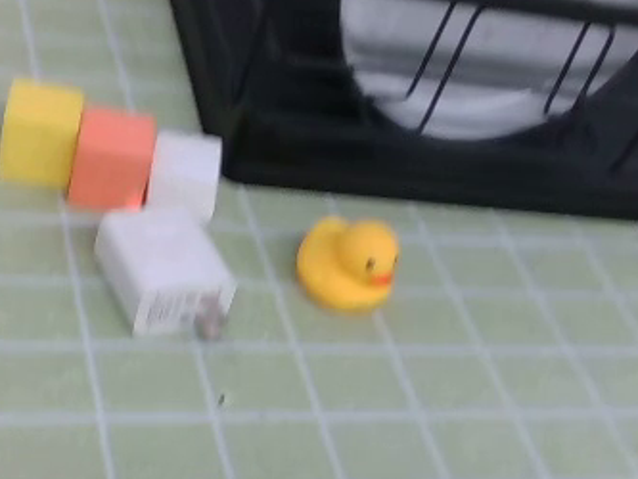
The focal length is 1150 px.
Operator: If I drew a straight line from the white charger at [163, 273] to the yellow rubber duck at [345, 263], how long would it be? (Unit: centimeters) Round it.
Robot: Around 9 centimeters.
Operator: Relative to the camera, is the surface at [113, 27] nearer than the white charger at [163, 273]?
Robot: No.
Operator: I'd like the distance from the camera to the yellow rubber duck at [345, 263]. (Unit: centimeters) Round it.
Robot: About 54 centimeters.
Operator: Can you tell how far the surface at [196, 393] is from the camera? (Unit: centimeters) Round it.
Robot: Estimated at 48 centimeters.
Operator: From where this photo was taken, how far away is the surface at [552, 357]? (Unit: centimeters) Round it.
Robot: It's about 57 centimeters away.
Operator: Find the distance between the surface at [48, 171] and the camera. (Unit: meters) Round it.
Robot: 0.55 meters or so.
